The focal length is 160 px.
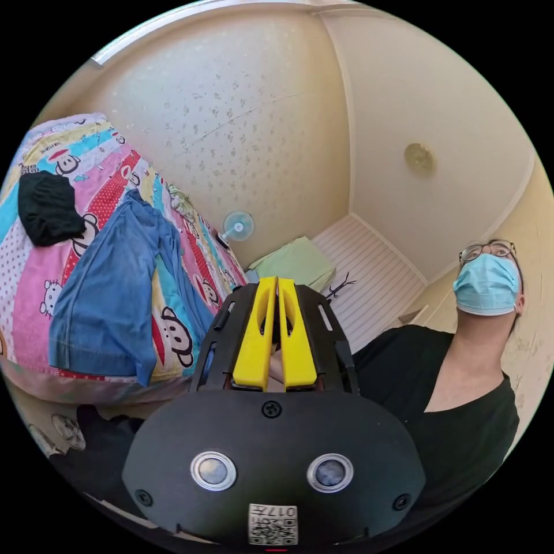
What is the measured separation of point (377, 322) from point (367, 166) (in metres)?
2.747

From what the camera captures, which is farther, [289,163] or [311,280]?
[311,280]

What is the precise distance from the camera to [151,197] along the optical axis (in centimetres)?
87.1

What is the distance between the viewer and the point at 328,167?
222.5cm

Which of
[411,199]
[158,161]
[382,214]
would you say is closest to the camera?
[158,161]

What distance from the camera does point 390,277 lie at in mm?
2798

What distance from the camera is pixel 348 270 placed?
10.148 feet

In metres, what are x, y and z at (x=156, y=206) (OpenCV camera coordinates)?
(-0.885, -0.550, 0.894)

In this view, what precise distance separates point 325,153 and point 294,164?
2.000ft

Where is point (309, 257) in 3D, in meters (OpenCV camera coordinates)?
(0.560, -0.493, 3.065)

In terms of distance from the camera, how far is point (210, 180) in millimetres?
1603

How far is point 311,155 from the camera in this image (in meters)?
1.945

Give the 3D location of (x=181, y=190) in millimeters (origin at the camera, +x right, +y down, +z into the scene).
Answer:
(-1128, -1062, 1488)

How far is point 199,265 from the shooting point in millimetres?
1054

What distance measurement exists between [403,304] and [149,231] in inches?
141.64

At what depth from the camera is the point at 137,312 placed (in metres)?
0.367

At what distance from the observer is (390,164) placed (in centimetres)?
169.9

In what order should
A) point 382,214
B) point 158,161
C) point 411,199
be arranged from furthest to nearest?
point 382,214 > point 411,199 > point 158,161

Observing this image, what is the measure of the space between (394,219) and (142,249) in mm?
3491

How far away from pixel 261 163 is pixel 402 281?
126.86 inches

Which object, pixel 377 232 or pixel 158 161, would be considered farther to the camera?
pixel 377 232

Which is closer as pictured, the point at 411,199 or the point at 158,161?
the point at 158,161

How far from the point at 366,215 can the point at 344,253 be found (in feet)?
3.331
